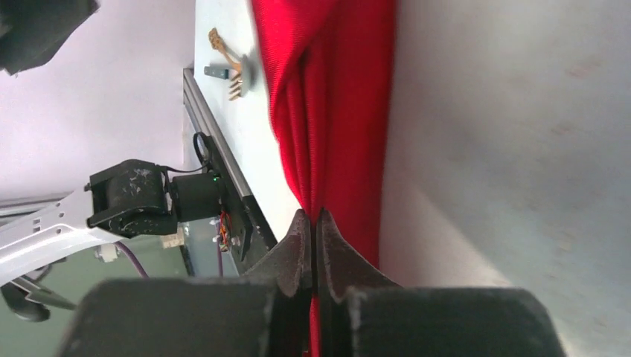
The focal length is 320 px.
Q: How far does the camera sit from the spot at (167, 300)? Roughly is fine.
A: 0.03 m
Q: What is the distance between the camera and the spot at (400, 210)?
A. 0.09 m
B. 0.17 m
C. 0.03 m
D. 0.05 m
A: B.
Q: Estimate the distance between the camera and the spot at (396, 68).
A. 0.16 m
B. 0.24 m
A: A.
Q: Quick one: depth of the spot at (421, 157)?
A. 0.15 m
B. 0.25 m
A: A.
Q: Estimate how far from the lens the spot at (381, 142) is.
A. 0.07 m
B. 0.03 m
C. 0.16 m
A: C.
